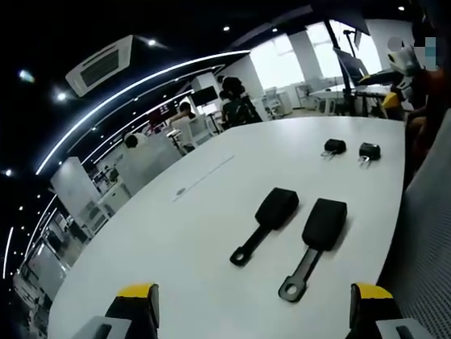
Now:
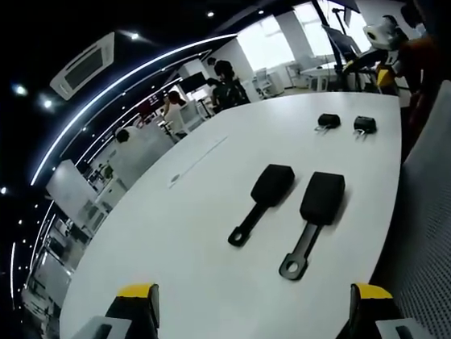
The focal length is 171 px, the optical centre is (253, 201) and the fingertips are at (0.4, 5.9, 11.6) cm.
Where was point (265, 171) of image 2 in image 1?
[270, 194]
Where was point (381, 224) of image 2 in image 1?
[379, 251]
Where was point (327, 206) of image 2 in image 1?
[329, 233]
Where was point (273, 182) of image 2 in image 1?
[277, 206]
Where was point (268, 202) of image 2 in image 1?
[271, 225]
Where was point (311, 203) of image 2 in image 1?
[313, 230]
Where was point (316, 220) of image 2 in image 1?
[317, 246]
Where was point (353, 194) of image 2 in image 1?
[354, 222]
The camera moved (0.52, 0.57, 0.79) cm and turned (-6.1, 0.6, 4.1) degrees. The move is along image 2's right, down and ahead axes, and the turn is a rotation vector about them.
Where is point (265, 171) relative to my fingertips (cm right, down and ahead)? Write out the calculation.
Same point in image 1: (270, 194)
Lens distortion: small
With the camera's turn undone = (270, 194) rotated by (6.1, -0.6, -4.1) degrees = (267, 174)
Parallax in y = 174 - 171 = 3 px, too small to triangulate
Depth: about 30.1 cm
Right of the camera = (x - centre x) * depth / focal length = (265 - 253) * 30.1 / 171 = 2.1 cm
Down from the camera = (y - centre y) * depth / focal length = (171 - 201) * 30.1 / 171 = -5.3 cm
Offset = (right, down, depth) - fingertips = (2.1, -5.3, 30.1) - (0.4, 5.9, 11.6) = (1.7, -11.2, 18.5) cm
Is that point where the fingertips would close? no
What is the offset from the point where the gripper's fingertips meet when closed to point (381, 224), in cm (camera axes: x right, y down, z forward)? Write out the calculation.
Same point in image 1: (379, 251)
Lens distortion: too large to triangulate
Depth: about 17.4 cm
Right of the camera: about 16.6 cm
Down from the camera: about 3.0 cm
Offset = (right, down, depth) - fingertips = (16.6, 3.0, 17.4) - (0.4, 5.9, 11.6) = (16.2, -2.9, 5.8) cm
Is that point where the fingertips would close? no
